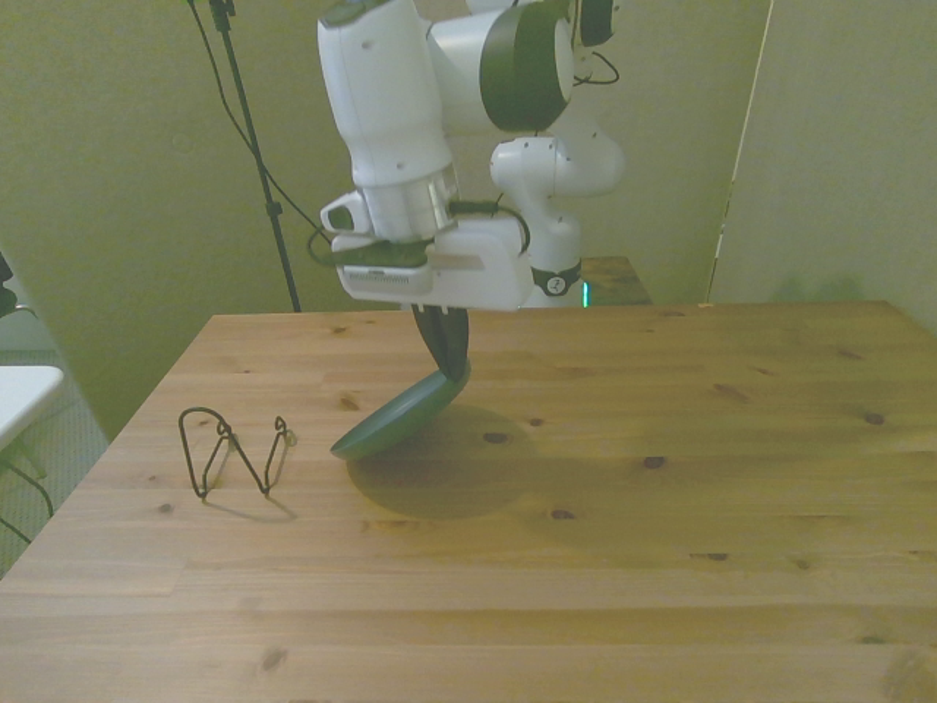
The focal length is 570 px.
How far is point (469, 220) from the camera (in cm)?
48.1
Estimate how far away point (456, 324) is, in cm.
55.4
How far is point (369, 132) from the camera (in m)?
0.431
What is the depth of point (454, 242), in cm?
48.3
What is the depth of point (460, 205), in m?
0.478
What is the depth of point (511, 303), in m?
0.493
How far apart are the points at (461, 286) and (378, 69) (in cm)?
18.5
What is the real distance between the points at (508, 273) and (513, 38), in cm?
17.9
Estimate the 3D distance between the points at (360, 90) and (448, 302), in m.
0.193
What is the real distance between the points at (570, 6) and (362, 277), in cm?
31.5
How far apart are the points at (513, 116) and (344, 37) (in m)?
0.143
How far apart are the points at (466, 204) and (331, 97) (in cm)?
13.2
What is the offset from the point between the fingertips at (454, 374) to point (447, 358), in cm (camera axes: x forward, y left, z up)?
-2.5, 0.7, 1.8
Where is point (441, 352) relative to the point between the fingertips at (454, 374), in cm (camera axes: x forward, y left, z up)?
-2.3, 1.3, 2.4
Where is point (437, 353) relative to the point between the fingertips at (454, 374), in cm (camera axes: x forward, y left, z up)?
-2.2, 1.8, 2.2
